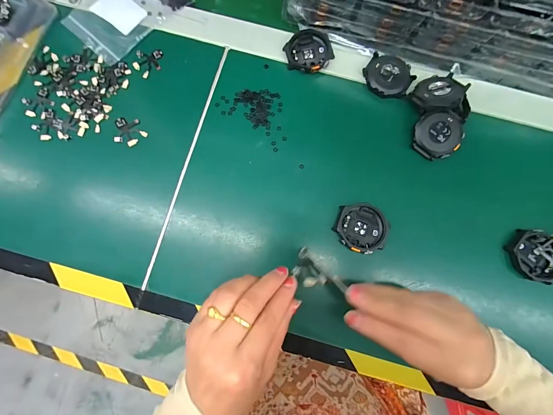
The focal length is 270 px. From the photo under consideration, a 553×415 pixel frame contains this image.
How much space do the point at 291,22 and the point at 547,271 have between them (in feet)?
1.281

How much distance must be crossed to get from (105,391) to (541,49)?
1334 millimetres

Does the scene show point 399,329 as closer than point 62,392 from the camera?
Yes

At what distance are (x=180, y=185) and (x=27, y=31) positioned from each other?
0.257m

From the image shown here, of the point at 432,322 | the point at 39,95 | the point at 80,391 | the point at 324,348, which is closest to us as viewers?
the point at 432,322

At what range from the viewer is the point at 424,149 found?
0.294 metres

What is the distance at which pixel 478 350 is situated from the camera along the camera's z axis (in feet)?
0.621

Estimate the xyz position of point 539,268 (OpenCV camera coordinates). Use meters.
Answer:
(0.269, 0.063, 0.279)

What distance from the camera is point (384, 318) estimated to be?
21.0cm

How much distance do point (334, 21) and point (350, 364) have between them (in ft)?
1.199

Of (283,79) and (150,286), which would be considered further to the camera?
(283,79)

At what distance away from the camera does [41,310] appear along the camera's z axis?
3.577 feet

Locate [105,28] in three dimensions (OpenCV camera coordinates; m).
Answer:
(-0.199, -0.208, 0.318)

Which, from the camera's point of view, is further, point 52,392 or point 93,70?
point 52,392

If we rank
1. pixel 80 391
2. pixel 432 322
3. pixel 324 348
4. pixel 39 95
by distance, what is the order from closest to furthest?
pixel 432 322 → pixel 324 348 → pixel 39 95 → pixel 80 391

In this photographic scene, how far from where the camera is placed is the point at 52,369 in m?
0.956

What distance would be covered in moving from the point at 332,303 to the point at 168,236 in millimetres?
179

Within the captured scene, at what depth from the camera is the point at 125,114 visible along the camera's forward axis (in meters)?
0.303

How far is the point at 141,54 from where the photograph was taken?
0.317 m

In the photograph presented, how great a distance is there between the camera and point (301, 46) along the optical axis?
32.0 cm

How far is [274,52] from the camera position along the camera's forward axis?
317mm

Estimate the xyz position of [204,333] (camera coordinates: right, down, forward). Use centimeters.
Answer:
(-5.3, 9.2, 19.9)

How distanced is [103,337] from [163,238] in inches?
37.78
